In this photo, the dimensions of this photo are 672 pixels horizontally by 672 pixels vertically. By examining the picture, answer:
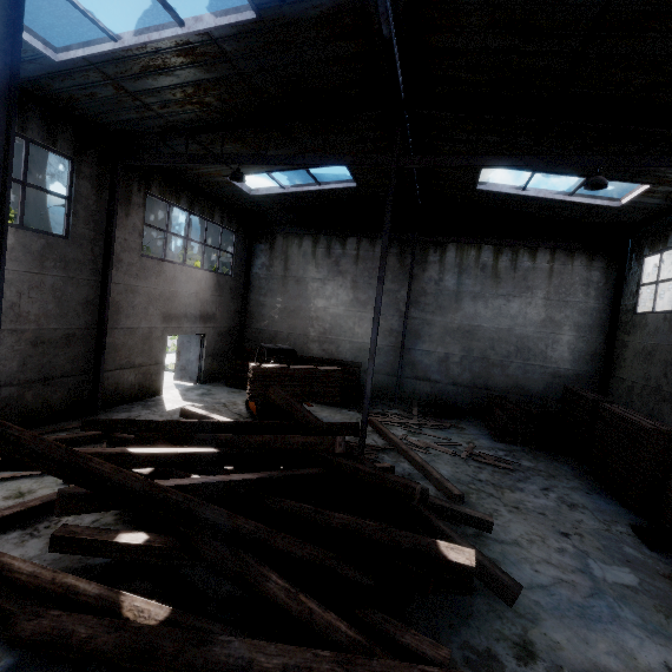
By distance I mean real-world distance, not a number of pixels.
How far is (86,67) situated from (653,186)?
551 inches

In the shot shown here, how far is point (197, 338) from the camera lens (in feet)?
53.0

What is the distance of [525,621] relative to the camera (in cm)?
498

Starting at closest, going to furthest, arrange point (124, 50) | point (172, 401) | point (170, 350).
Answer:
point (124, 50) < point (172, 401) < point (170, 350)

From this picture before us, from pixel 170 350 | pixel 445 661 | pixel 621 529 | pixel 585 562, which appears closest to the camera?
pixel 445 661

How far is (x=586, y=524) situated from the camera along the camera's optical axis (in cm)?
776

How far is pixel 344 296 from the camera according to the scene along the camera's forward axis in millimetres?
17333

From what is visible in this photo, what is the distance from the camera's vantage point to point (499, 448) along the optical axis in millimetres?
12039

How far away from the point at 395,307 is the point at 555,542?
11120mm

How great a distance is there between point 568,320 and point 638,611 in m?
11.7

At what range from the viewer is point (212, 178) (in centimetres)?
1350

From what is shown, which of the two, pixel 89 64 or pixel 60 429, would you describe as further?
pixel 60 429

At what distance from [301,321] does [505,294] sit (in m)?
9.04

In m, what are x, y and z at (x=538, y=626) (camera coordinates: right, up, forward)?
(2.60, -3.73, 4.93)

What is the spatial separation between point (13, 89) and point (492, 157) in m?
8.69

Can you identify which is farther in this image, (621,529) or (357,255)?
(357,255)

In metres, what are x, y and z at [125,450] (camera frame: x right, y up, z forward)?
(-3.18, -1.73, 5.78)

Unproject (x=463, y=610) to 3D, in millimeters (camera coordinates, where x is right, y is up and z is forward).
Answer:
(1695, -3615, 5070)

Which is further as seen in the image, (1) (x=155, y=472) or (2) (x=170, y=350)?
(2) (x=170, y=350)

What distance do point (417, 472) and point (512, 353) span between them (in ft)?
27.8

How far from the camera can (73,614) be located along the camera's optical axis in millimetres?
3785

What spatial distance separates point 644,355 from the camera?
40.4ft

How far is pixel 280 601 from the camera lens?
3920mm
